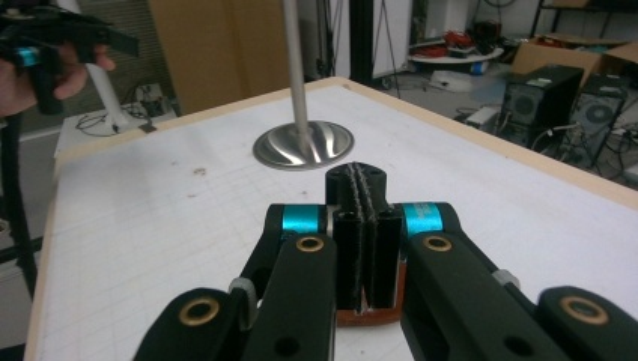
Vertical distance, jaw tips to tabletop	6 inches.
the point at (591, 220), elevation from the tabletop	0 inches.
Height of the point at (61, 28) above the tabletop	7 inches.
